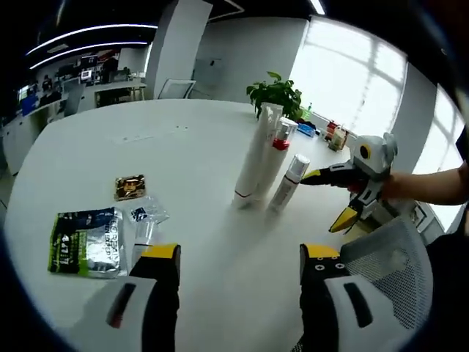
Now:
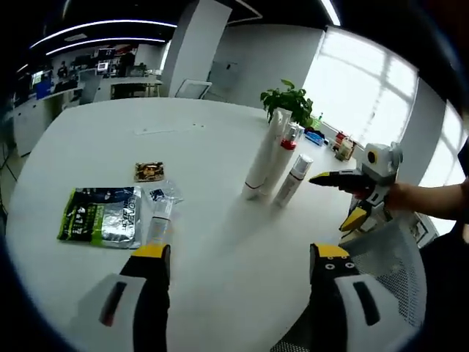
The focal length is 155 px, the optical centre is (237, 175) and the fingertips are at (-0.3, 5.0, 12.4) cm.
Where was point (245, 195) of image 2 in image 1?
[236, 204]
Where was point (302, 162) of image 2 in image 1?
[298, 163]
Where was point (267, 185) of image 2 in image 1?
[259, 190]
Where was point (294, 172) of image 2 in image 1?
[290, 175]
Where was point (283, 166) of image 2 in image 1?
[277, 168]
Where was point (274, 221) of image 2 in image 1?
[271, 230]
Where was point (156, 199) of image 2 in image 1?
[138, 219]
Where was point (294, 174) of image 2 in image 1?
[289, 178]
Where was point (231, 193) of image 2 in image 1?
[221, 202]
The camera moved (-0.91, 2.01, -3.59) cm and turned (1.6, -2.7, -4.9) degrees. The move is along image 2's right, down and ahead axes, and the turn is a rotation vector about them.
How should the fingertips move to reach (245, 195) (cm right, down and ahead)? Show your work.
Match in image 1: (236, 204)
Lens distortion: small
With the camera's turn undone = (236, 204) rotated by (-1.6, 2.7, 4.9) degrees = (241, 209)
Shift in y = 209 - 195 = 14 px
Pixels from centre = 209 - 175 = 34 px
Depth = (focal length * move down - pixels from centre * move ahead) / shift = (155 * 2.01 - 34 * (-3.59)) / 14 = (311.55 - (-122.06)) / 14 = 433.61 / 14 = 31.0 cm
Right of the camera = (x - centre x) * depth / focal length = (245 - 237) * 31.0 / 155 = 1.6 cm
Down from the camera = (y - centre y) * depth / focal length = (195 - 175) * 31.0 / 155 = 4.0 cm
From the fingertips = (right, down, depth) - fingertips = (1.6, 4.0, 31.0) - (-0.3, 5.0, 12.4) = (1.9, -1.0, 18.6) cm
Would closing now pinch that exact spot? no
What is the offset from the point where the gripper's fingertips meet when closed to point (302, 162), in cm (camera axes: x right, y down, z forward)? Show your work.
Match in image 1: (298, 163)
Lens distortion: small
With the camera's turn undone = (298, 163) rotated by (-1.6, 2.7, 4.9) degrees = (307, 173)
Shift in y = 173 - 162 = 11 px
Pixels from centre = 173 - 175 = -2 px
Depth = (focal length * move down - pixels from centre * move ahead) / shift = (155 * 2.01 - (-2) * (-3.59)) / 11 = (311.55 - 7.18) / 11 = 304.37 / 11 = 27.7 cm
Right of the camera: about 12.4 cm
Down from the camera: about -2.6 cm
From the fingertips = (right, down, depth) - fingertips = (12.4, -2.6, 27.7) - (-0.3, 5.0, 12.4) = (12.7, -7.6, 15.3) cm
Would closing now pinch that exact spot? no
